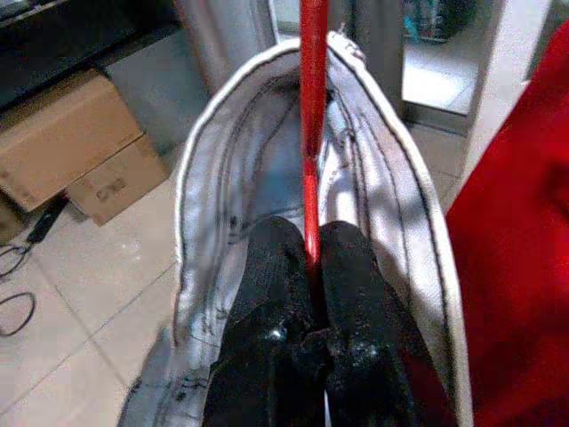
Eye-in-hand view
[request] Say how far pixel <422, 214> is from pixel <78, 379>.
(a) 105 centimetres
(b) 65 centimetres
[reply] (a) 105 centimetres
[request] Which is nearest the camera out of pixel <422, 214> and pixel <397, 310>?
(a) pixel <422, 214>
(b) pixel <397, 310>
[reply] (b) pixel <397, 310>
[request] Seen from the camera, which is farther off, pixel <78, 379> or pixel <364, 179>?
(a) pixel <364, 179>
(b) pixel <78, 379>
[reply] (b) pixel <78, 379>
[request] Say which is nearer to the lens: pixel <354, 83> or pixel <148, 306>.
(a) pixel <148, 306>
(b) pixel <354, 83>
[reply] (b) pixel <354, 83>
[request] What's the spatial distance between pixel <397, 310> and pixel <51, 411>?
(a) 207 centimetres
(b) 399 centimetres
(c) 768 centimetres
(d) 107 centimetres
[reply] (d) 107 centimetres
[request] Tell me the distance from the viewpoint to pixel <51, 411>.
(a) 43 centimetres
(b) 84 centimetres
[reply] (b) 84 centimetres
